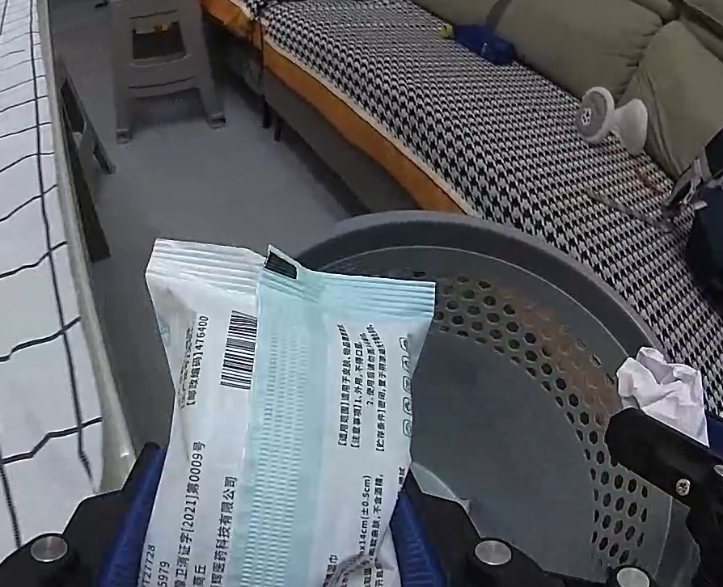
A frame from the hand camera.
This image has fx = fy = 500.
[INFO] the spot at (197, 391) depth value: 9.2 cm
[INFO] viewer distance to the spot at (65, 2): 248.7 cm
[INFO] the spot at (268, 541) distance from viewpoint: 8.3 cm
